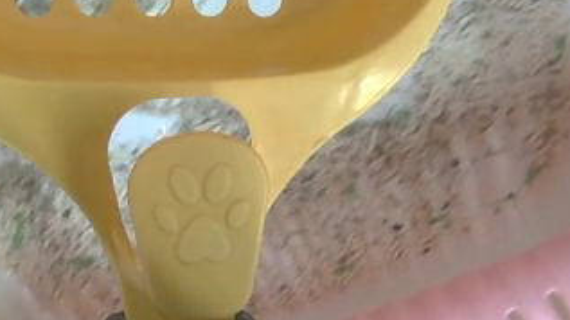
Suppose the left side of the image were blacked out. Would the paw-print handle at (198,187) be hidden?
Yes.
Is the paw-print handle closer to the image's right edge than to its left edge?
No.
